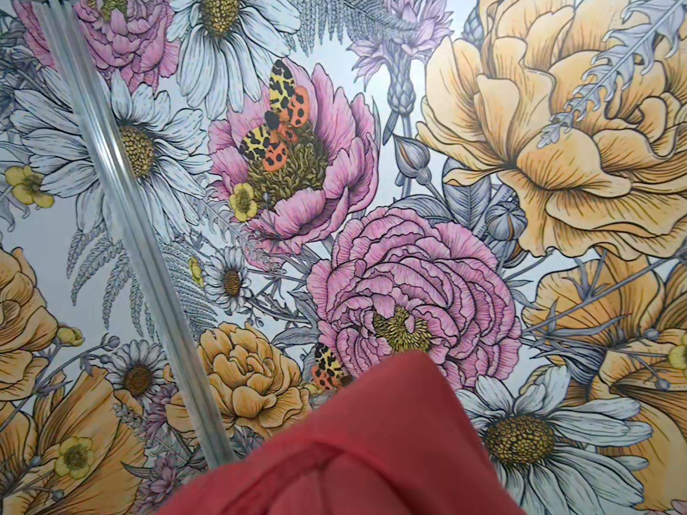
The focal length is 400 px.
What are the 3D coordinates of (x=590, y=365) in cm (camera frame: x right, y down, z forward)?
(32.8, 13.4, 49.6)

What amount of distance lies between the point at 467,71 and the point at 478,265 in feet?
0.772

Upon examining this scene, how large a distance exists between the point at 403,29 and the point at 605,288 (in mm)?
398

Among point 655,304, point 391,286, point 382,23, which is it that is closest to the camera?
point 655,304

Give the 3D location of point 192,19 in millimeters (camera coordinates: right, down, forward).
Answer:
(-234, -350, 643)

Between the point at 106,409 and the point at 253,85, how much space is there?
576mm

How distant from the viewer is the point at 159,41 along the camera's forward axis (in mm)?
684

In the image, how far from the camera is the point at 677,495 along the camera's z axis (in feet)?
1.593

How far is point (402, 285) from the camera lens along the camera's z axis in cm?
59.9

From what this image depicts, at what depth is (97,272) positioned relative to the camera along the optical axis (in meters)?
0.743

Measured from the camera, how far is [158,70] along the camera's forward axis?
70.2 centimetres

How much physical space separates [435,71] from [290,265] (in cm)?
36.6

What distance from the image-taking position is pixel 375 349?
653 millimetres

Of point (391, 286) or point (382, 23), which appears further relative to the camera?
point (391, 286)

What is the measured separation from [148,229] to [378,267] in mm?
485

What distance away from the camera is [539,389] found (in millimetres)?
537

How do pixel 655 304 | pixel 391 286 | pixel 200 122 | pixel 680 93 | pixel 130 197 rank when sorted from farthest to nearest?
pixel 130 197 > pixel 200 122 > pixel 391 286 > pixel 655 304 > pixel 680 93

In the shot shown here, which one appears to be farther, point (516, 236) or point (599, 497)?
point (599, 497)

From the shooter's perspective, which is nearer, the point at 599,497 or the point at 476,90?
the point at 476,90

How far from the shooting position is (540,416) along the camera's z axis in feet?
1.792

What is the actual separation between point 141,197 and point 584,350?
2.639 ft

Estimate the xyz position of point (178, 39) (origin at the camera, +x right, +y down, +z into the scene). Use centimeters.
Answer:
(-26.5, -33.0, 66.6)

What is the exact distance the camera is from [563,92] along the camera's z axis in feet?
1.426
